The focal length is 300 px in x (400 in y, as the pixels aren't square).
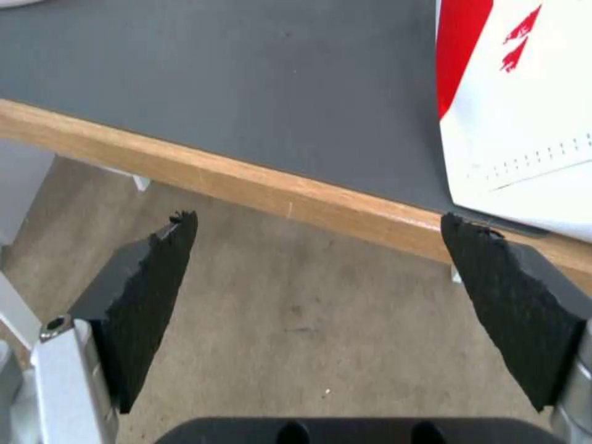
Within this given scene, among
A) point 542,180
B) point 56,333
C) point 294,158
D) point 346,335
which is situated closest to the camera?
point 56,333

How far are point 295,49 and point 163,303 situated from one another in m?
0.269

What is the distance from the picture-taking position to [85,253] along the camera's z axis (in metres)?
1.034

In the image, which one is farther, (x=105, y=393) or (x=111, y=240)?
(x=111, y=240)

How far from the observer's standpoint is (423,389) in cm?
87.5

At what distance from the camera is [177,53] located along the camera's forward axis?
0.985 ft

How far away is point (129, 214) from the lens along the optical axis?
1129mm

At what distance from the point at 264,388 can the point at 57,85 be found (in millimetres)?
741

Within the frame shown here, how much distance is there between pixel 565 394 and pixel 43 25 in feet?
1.510

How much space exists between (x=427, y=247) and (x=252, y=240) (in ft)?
3.140

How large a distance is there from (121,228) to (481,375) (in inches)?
49.53

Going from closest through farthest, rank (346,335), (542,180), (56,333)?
(56,333), (542,180), (346,335)

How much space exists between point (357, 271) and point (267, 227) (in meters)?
0.358

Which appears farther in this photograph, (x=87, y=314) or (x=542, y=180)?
(x=542, y=180)

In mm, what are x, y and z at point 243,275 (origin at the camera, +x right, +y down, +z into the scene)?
(-186, 129, 1044)

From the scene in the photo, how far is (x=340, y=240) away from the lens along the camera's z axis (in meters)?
1.148

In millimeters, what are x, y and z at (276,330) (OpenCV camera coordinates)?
(-66, 246, 946)

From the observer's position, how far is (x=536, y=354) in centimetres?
8.1

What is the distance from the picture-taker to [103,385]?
0.069 metres

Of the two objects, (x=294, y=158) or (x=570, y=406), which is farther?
(x=294, y=158)

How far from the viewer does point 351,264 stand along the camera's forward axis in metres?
1.091

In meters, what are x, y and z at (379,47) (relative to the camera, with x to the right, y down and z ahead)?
(0.087, -0.141, 0.317)

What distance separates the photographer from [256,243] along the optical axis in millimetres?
1121
